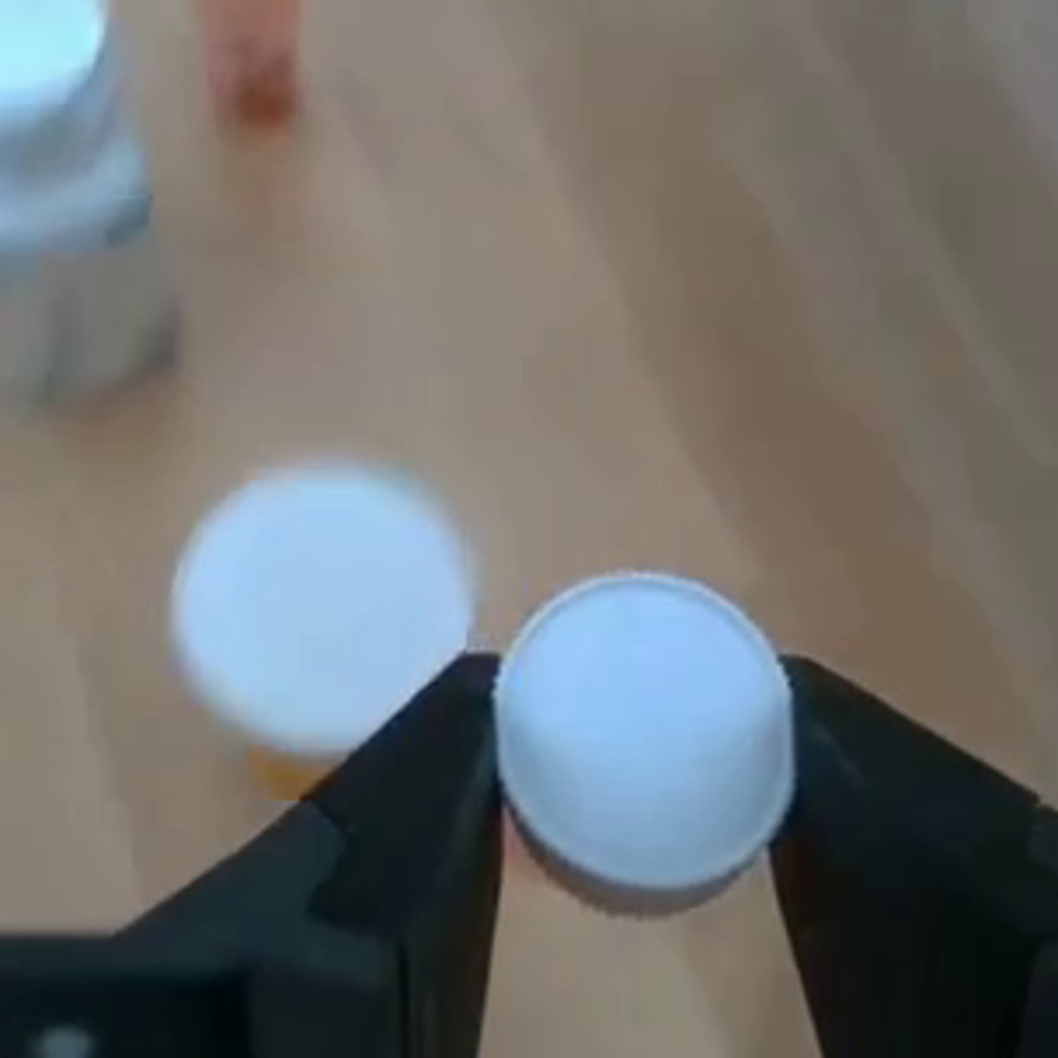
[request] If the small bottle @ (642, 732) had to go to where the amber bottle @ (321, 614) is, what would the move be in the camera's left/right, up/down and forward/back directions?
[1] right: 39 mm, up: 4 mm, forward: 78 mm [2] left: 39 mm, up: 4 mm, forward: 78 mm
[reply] 2
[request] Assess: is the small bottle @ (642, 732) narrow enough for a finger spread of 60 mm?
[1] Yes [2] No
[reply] 1
